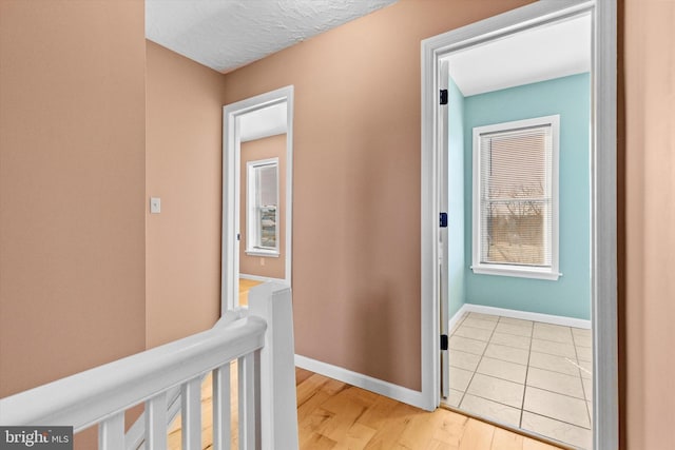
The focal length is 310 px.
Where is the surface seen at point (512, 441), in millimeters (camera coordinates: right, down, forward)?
(888, 1100, 1581)

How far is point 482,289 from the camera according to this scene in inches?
146

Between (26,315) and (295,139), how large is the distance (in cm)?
183

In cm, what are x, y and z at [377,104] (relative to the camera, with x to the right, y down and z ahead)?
(26, -79, 205)

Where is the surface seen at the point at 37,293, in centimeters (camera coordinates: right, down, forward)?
(-106, 24, 110)

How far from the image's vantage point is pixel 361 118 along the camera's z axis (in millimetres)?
2113

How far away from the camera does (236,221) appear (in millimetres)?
2986

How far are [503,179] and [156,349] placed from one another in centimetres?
390

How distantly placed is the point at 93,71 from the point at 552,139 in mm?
3864

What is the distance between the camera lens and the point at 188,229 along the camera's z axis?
2.68m

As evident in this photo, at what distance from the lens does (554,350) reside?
2.65m

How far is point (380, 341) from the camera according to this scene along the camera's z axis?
2025 millimetres

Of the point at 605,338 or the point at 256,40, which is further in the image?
the point at 256,40

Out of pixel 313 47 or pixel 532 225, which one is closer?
pixel 313 47

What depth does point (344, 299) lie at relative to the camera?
86.2 inches

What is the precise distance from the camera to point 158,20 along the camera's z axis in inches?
85.4

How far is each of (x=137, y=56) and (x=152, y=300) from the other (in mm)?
1772

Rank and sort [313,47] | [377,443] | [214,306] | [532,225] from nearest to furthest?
[377,443]
[313,47]
[214,306]
[532,225]

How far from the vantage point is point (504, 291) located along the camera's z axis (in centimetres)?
358

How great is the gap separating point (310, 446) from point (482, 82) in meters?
3.63

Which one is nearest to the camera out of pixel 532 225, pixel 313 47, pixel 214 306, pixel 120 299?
pixel 120 299

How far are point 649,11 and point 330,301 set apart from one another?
207 cm
